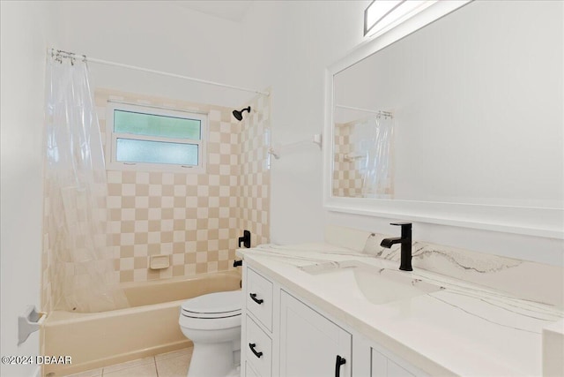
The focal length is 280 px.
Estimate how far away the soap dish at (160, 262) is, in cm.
254.1
